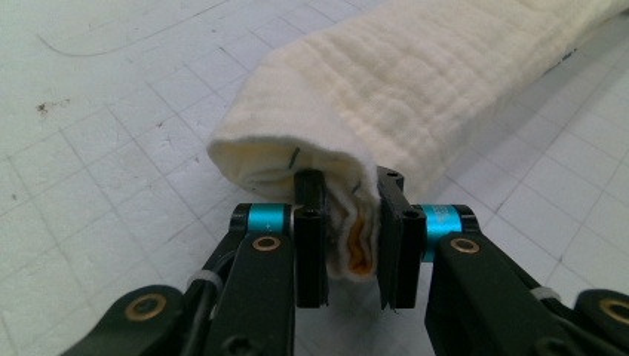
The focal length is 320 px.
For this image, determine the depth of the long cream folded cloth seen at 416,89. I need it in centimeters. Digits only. 9.6
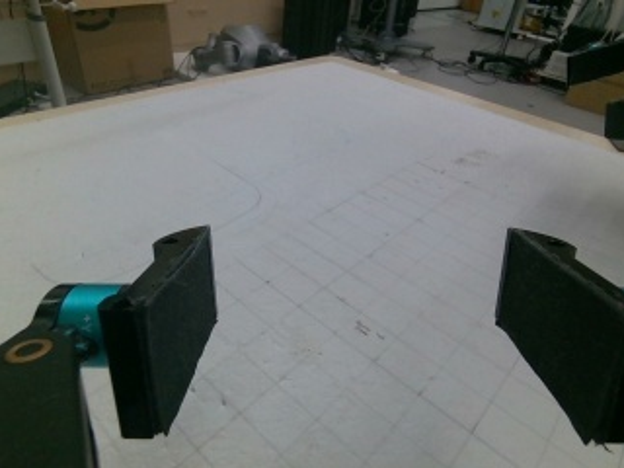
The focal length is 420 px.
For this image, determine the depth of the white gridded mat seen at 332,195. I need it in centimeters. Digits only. 31.0
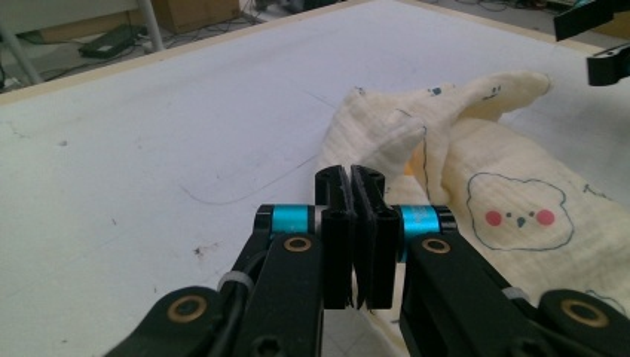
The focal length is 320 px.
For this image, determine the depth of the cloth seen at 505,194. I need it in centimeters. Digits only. 16.6
